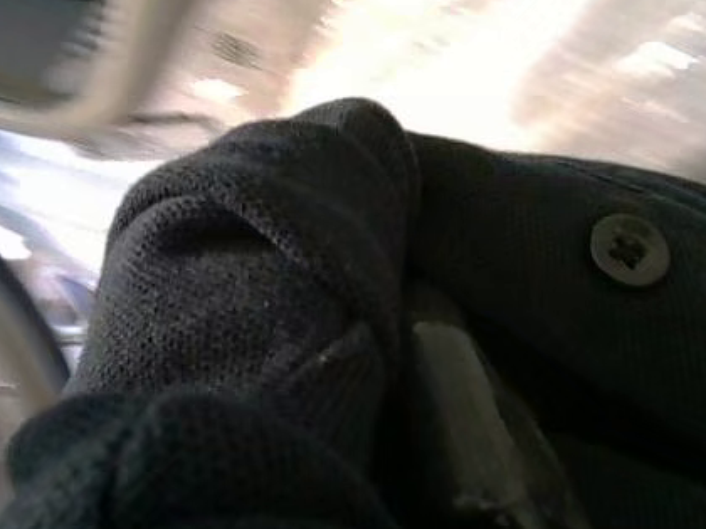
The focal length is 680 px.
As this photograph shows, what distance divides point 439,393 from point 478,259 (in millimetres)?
31

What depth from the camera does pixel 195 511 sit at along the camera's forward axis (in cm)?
6.1

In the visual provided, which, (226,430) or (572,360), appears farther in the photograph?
(572,360)

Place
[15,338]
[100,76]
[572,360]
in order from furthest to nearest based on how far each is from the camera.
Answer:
[15,338]
[100,76]
[572,360]

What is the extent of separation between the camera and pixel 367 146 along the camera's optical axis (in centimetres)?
8.8

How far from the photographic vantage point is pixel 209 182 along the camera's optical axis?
7.4 centimetres

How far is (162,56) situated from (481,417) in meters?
0.138

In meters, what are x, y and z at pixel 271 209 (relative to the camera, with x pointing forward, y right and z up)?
(0.071, -0.009, 0.006)

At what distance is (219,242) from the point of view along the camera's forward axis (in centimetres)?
7.3

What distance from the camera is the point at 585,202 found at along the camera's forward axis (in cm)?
10.4

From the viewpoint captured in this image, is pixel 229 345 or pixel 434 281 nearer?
pixel 229 345

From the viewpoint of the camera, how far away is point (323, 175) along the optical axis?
0.257 feet

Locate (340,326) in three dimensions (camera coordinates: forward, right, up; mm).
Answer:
(67, -1, -6)

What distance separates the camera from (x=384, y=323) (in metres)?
0.069

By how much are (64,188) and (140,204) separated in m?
0.190

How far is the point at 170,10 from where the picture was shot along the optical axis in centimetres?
15.4

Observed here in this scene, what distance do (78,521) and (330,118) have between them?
0.059 meters

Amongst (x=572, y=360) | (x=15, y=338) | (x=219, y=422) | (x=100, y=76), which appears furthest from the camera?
(x=15, y=338)

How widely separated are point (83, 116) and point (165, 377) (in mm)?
154

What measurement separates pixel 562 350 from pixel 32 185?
0.749 ft

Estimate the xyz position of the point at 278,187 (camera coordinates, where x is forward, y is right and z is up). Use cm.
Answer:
(7.3, -0.8, 0.8)

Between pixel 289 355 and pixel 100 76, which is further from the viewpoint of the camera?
pixel 100 76

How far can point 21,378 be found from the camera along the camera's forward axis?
29.8 centimetres
